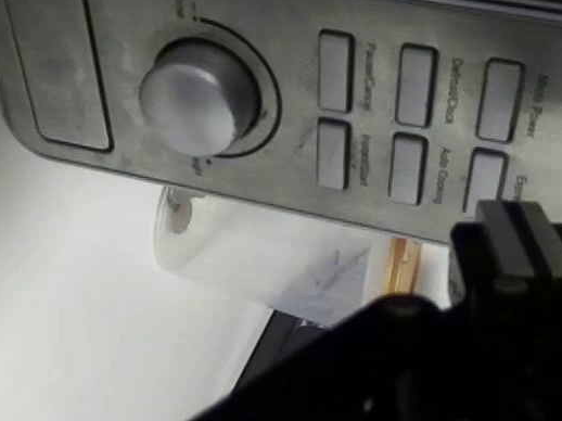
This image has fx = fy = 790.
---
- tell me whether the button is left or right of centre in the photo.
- right
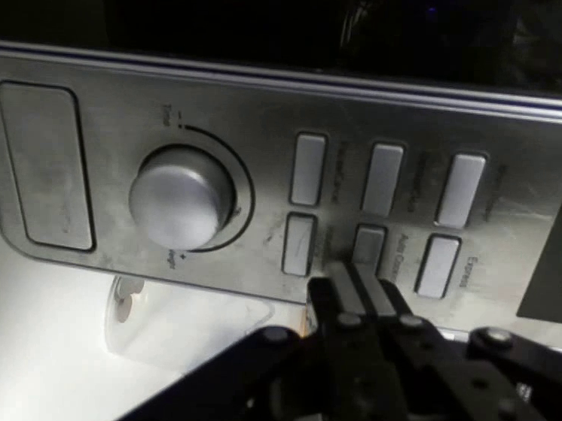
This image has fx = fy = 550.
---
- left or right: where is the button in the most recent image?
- right
